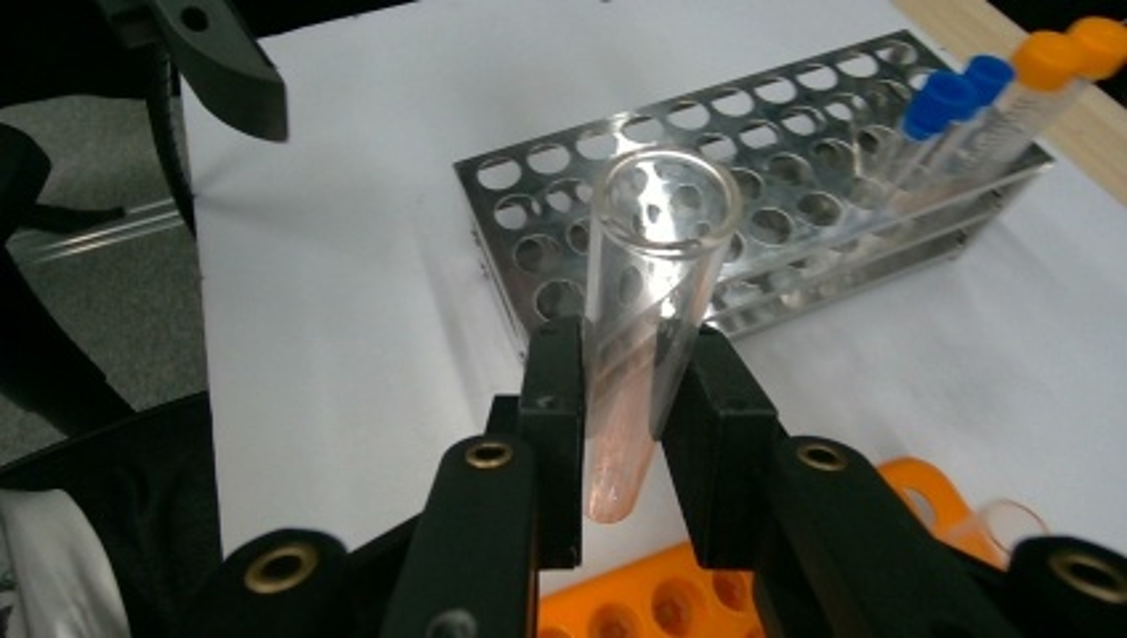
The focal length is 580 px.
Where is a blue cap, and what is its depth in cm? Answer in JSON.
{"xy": [944, 102], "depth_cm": 19.6}
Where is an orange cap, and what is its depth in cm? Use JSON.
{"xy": [1045, 59], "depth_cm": 20.1}
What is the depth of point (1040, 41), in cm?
20.6
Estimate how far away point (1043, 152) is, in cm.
25.2
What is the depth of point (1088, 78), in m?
0.21
